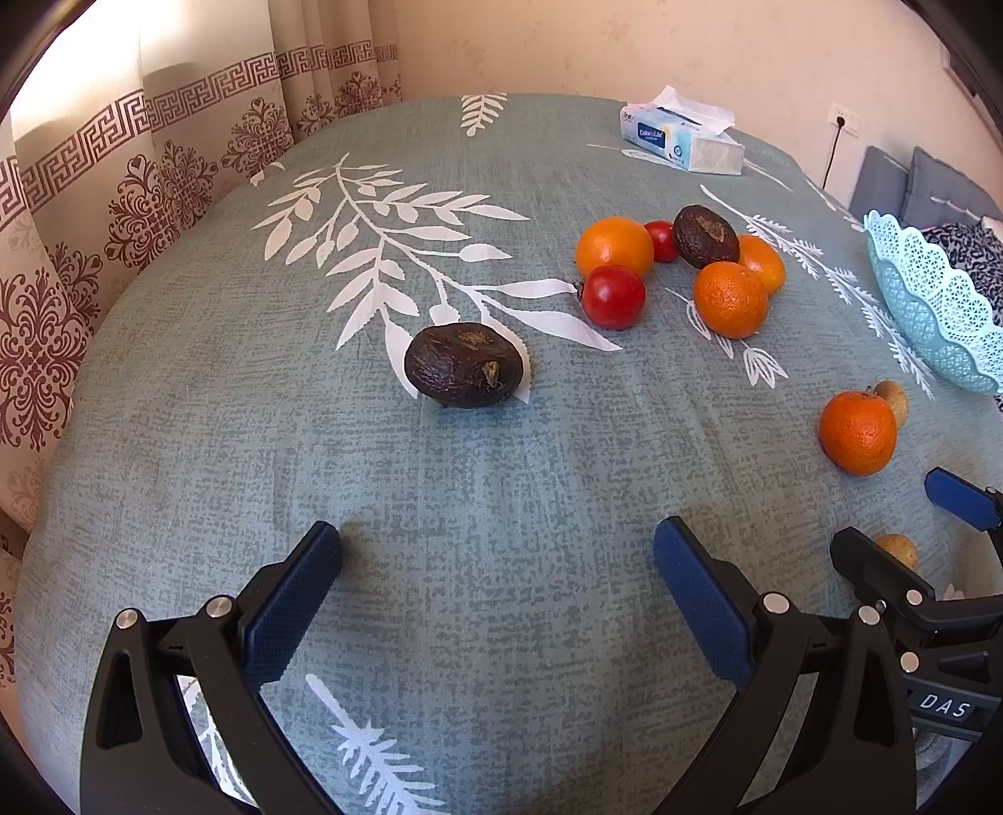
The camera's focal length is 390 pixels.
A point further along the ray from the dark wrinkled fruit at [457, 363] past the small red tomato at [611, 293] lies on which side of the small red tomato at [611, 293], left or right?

right

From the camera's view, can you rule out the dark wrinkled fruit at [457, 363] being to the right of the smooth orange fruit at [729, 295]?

yes

